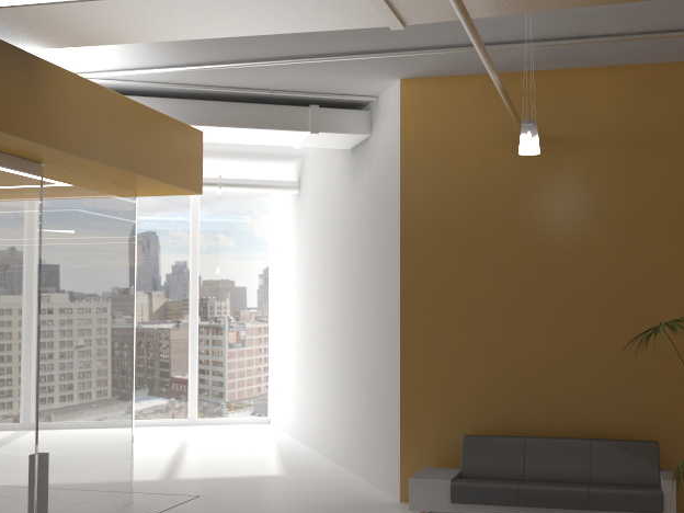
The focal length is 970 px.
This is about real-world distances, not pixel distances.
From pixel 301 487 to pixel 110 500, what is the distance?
7.65 feet

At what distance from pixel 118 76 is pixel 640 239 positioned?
5694mm

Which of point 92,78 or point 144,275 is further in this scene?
point 144,275

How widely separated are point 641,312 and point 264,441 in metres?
7.49

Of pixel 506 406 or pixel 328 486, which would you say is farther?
pixel 328 486

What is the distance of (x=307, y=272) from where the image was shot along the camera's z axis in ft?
49.1

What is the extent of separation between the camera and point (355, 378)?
39.5 feet

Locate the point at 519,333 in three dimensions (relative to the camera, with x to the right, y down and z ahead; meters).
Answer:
(1.82, 0.79, 9.94)

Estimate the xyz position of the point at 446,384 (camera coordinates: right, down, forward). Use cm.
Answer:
(110, 134, 1012)

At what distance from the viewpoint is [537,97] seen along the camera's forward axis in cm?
1006

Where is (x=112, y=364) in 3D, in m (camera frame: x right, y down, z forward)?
(-2.30, 1.08, 9.77)

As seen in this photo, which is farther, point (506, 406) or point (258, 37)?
point (506, 406)

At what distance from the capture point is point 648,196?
968cm

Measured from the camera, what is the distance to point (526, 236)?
9.99 metres

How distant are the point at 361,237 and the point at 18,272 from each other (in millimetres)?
4699

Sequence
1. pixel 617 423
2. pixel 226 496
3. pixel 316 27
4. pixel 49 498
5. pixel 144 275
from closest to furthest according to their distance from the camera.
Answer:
pixel 316 27 → pixel 49 498 → pixel 617 423 → pixel 226 496 → pixel 144 275

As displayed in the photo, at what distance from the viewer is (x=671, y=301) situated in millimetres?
9557

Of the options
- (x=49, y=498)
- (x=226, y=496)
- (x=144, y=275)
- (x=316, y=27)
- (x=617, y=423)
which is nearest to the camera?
(x=316, y=27)

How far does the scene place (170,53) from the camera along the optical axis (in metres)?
9.53

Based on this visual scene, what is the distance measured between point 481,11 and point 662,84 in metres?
3.77

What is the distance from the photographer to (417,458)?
33.3 feet

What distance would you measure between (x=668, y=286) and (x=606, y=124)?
5.74ft

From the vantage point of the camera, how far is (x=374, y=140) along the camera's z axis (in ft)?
37.5
